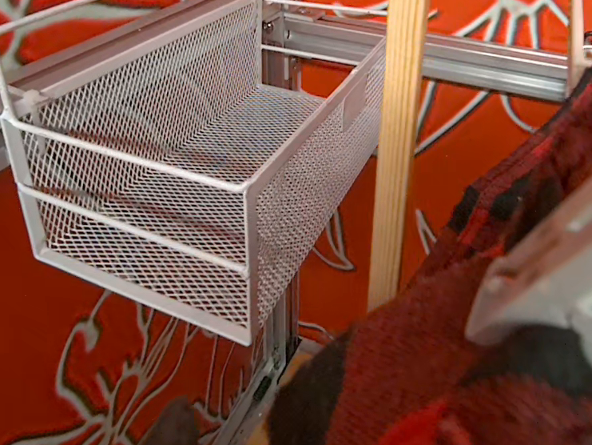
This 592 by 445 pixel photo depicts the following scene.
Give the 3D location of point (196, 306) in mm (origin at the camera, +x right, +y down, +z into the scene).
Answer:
(-47, 36, 277)

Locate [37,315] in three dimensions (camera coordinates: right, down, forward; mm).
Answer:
(-161, 51, 367)

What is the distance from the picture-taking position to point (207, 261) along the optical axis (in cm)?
26.0

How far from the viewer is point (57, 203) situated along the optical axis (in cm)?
27.8

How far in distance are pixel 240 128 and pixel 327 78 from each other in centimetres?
13.7

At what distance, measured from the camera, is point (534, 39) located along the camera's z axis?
1.397 feet

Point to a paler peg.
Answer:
[577, 22]

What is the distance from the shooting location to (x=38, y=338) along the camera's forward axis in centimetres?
37.5

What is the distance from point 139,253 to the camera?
281mm

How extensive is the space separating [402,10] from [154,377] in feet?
1.415

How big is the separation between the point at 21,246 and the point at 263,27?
0.865ft

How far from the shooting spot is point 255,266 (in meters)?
0.249

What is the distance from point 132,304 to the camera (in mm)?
459

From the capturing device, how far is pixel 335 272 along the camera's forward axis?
0.670 m

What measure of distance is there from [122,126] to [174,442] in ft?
0.917
